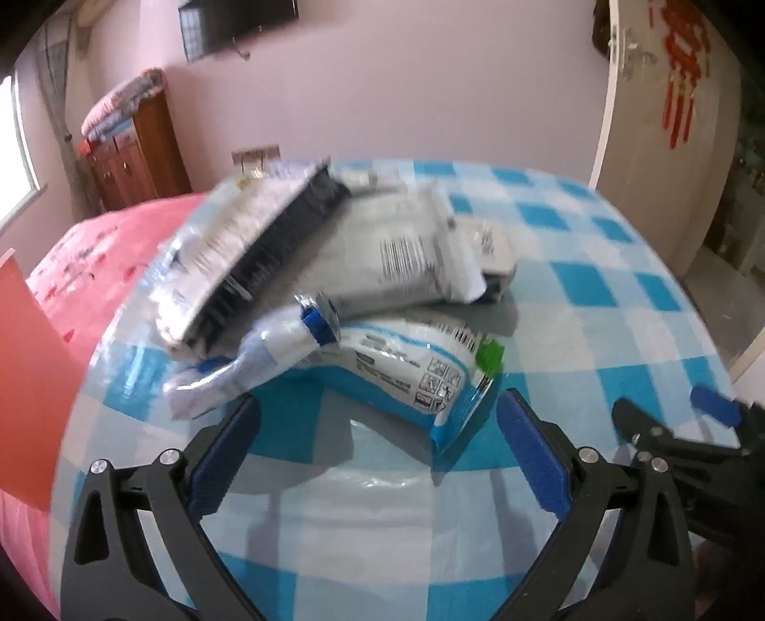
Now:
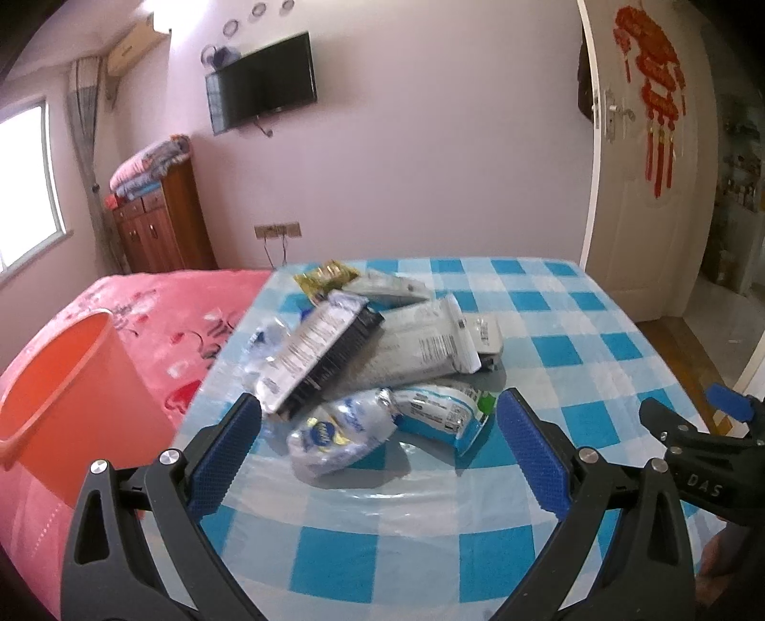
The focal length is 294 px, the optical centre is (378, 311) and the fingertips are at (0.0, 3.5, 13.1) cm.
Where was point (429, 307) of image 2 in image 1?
[402, 194]
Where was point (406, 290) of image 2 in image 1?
[370, 180]
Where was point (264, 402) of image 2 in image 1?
[167, 328]
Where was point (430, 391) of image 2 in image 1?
[392, 331]
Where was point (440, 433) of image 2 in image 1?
[408, 410]
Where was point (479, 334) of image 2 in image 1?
[479, 242]
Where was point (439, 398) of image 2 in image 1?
[407, 345]
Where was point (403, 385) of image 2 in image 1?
[350, 318]
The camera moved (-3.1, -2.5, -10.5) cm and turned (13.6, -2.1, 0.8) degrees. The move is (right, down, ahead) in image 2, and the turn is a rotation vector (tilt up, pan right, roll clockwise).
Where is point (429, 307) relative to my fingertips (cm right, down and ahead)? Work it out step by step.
Match in image 1: (402, 194)
Lens distortion: too large to triangulate
Depth by eye ≈ 29.7 cm
Right of the camera = (x − centre x) × depth ÷ focal length = (429 − 378) × 29.7 ÷ 294 = 5.2 cm
Down from the camera = (y − centre y) × depth ÷ focal length = (307 − 311) × 29.7 ÷ 294 = -0.4 cm
From the fingertips = (right, down, depth) − fingertips = (5.2, -0.4, 29.7) − (0.0, 3.5, 13.1) = (5.2, -3.9, 16.6) cm
Would the fingertips close on that exact spot? no
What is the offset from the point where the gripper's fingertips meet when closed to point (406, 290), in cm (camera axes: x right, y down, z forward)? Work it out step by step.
Match in image 1: (370, 180)
Lens distortion: too large to triangulate
Depth by eye ≈ 33.1 cm
Right of the camera = (x − centre x) × depth ÷ focal length = (406 − 378) × 33.1 ÷ 294 = 3.2 cm
Down from the camera = (y − centre y) × depth ÷ focal length = (290 − 311) × 33.1 ÷ 294 = -2.4 cm
From the fingertips = (right, down, depth) − fingertips = (3.2, -2.4, 33.1) − (0.0, 3.5, 13.1) = (3.2, -5.9, 20.0) cm
Would the fingertips close on that exact spot? no
